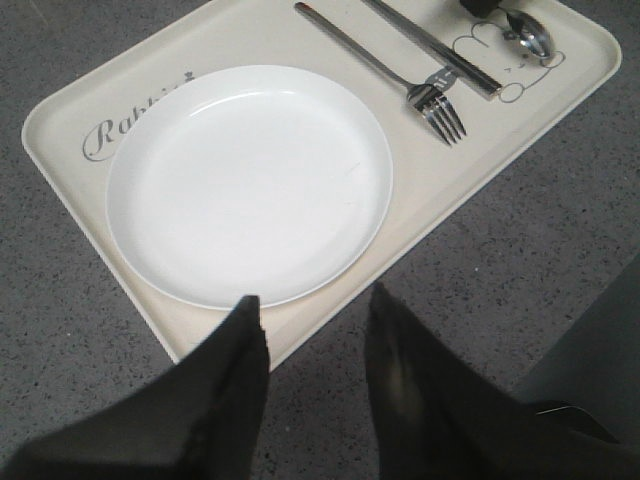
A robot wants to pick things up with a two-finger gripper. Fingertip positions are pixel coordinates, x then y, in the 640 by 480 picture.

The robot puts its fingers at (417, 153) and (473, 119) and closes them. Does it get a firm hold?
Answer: No

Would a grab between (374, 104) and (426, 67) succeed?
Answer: Yes

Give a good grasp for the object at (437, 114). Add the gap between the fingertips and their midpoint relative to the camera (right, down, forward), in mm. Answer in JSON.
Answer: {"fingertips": [[386, 115], [443, 87]], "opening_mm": 48, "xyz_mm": [68, -84, 356]}

